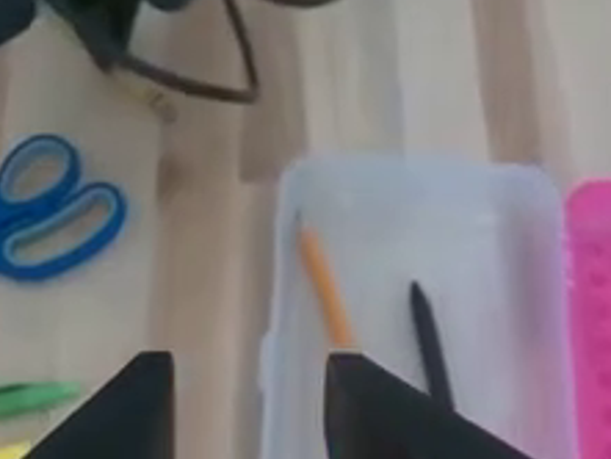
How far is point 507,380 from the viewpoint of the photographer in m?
0.437

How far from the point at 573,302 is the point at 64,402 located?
0.818ft

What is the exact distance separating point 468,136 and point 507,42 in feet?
0.221

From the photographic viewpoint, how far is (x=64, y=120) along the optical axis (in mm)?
479

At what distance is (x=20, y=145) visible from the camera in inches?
18.13

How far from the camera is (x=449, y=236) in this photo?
0.468 metres

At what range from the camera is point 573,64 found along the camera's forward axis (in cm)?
52.4

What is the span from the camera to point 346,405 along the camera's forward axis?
95 millimetres

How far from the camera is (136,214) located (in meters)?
0.459

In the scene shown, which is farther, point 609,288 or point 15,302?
point 609,288

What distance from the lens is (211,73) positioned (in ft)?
1.645

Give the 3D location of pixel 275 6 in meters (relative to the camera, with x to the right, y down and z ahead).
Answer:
(-0.019, -0.129, 0.524)

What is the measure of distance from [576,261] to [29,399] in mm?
275

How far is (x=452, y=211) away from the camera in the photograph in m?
0.474

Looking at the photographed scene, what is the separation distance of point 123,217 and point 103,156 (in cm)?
4.3

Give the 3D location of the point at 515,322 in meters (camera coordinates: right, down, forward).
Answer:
(0.098, 0.044, 0.449)

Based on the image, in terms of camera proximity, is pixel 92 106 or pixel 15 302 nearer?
pixel 15 302

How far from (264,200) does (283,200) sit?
0.094 feet

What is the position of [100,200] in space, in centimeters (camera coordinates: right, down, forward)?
(-10.7, -1.5, 45.8)

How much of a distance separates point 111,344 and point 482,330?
0.178 m
